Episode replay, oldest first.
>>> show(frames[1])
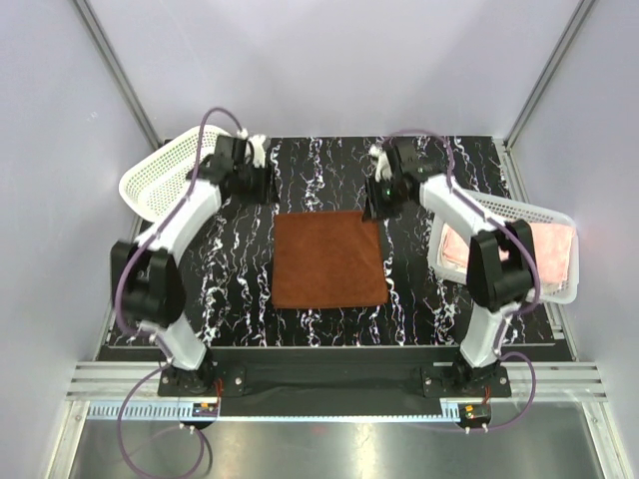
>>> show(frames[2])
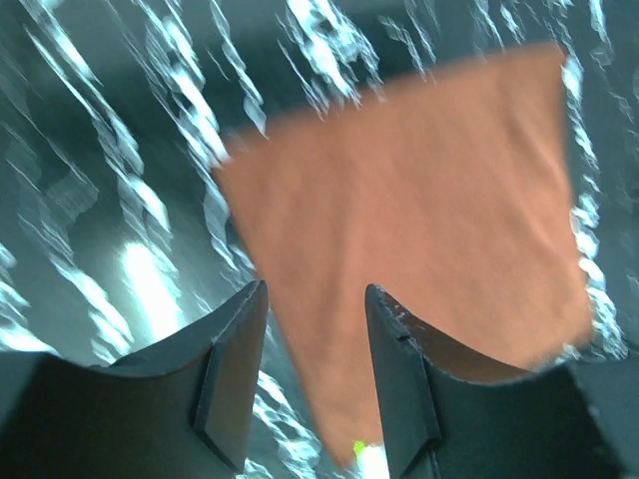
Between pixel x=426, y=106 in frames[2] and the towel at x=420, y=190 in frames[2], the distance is 2.6 inches.
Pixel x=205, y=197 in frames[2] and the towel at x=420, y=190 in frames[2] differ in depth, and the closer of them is pixel x=205, y=197 in frames[2].
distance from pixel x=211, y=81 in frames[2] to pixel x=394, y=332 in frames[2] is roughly 9.1 inches
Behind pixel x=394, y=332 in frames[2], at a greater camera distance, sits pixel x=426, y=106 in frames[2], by 8.4 inches.
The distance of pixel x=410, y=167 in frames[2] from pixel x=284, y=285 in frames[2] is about 5.4 inches.
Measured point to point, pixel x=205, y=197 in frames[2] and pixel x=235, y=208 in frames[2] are 0.9 inches apart.
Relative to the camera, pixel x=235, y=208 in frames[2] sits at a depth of 11.1 inches.
